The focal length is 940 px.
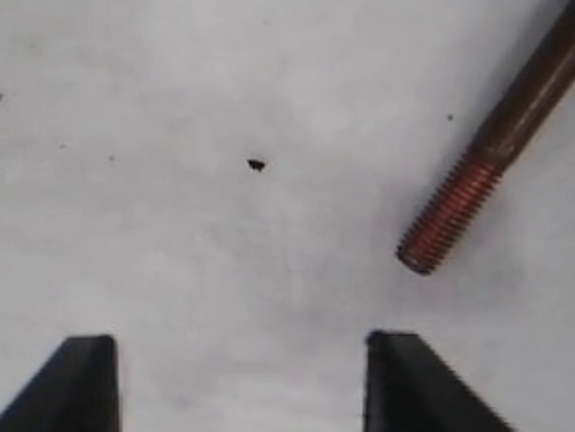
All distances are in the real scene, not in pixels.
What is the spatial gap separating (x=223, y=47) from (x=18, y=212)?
0.204 ft

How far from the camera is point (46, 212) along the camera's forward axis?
21.9 cm

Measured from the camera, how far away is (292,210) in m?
0.212

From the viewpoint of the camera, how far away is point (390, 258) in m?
0.210

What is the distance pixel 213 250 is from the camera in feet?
0.705

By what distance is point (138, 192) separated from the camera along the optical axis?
21.6cm

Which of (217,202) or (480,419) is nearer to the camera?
(480,419)

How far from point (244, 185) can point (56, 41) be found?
5.5 cm

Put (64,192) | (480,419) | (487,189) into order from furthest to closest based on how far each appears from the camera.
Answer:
(64,192), (487,189), (480,419)

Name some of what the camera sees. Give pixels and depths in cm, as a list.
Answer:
- copper bolt [526,104]: 19.1 cm

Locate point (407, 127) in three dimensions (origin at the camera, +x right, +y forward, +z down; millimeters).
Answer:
(26, 207, -19)

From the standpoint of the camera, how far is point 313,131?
0.688ft

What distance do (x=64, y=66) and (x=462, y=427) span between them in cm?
15.0

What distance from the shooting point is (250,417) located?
8.57 inches

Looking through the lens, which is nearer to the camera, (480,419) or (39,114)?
(480,419)

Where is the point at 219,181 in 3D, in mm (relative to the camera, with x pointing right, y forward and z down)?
(-15, 213, -8)

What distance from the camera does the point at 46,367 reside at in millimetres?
105
